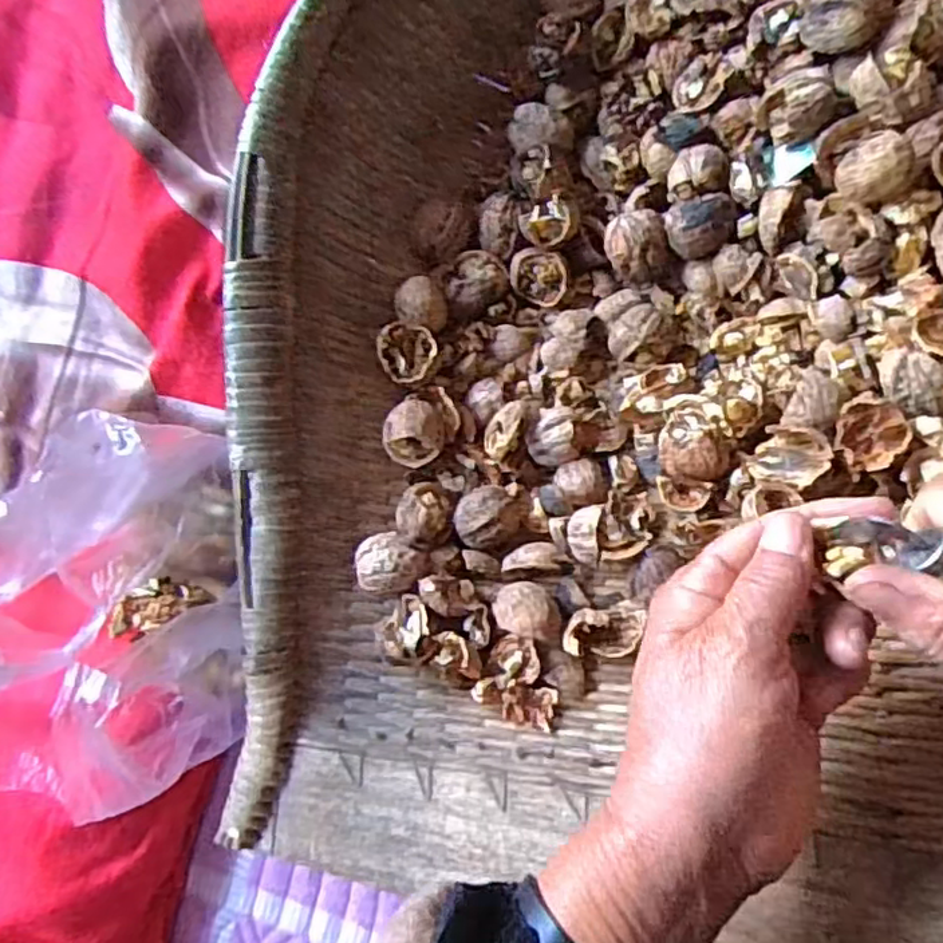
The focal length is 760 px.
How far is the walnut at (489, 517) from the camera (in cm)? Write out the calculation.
Endpoints: (453, 517), (527, 517)
Physical size ≈ 3.7 cm
Size in the image = 527 - 453 = 74 px
Distance = focal length * physical size / size in the image = 760 * 3.7 / 74 = 38.0 cm
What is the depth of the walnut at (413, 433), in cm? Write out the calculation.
Endpoints: (414, 396), (414, 469)
Physical size ≈ 3.8 cm
Size in the image = 469 - 396 = 73 px
Distance = focal length * physical size / size in the image = 760 * 3.8 / 73 = 39.6 cm
